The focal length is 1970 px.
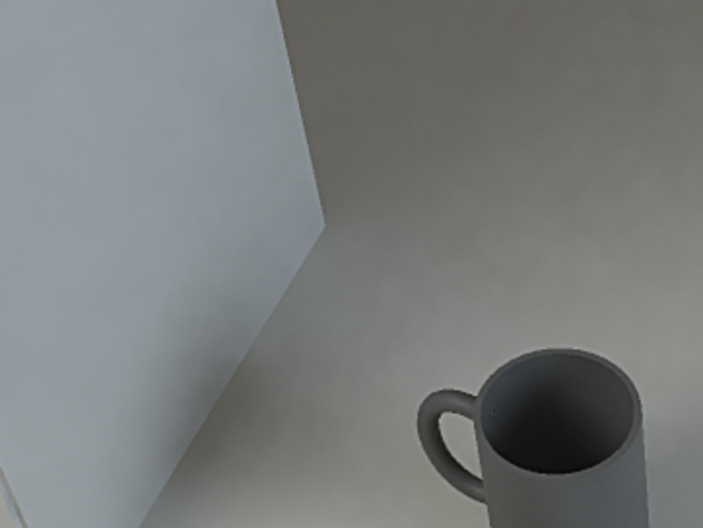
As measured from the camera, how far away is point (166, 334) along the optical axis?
913 mm

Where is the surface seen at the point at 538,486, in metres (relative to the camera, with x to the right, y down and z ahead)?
(0.075, 0.089, 0.796)

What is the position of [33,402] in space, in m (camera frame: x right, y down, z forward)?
(-0.133, 0.058, 0.819)

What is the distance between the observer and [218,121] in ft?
2.989

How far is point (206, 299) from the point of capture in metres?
0.943

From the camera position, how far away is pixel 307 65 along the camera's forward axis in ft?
3.740

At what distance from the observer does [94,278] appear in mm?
841

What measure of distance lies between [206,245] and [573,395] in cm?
19.2

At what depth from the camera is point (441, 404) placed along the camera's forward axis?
847mm

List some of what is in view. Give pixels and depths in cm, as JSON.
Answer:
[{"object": "mug", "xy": [556, 519], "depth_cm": 81.1}]

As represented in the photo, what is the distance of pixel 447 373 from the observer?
971mm

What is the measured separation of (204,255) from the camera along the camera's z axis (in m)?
0.930
